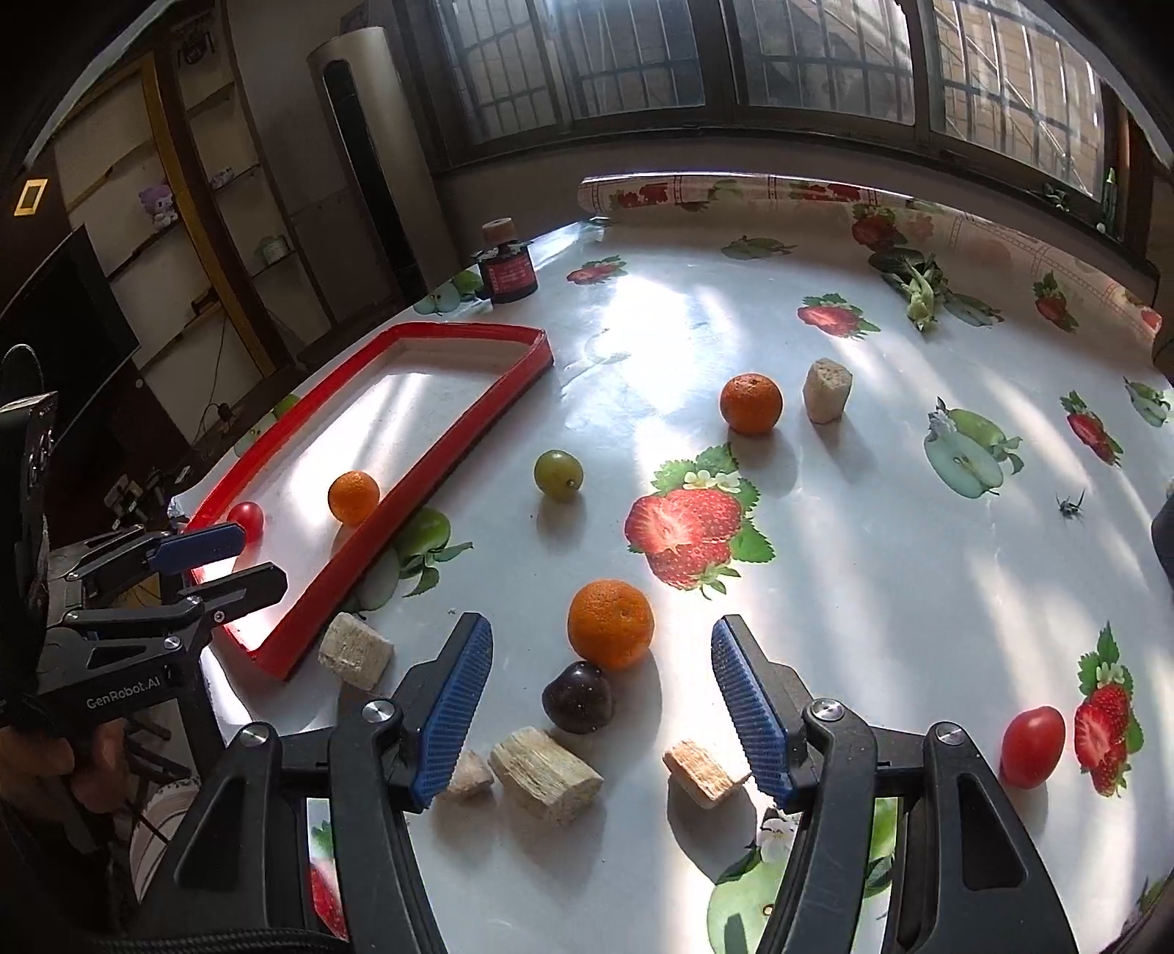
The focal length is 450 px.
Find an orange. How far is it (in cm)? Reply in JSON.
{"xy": [609, 617], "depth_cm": 16.6}
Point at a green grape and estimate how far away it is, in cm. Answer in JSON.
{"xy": [556, 472], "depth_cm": 23.4}
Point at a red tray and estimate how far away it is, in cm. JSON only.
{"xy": [303, 621], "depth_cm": 19.8}
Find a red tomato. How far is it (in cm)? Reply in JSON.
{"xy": [246, 514], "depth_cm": 26.0}
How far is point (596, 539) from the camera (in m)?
0.226
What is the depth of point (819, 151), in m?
0.838
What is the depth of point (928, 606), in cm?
16.4
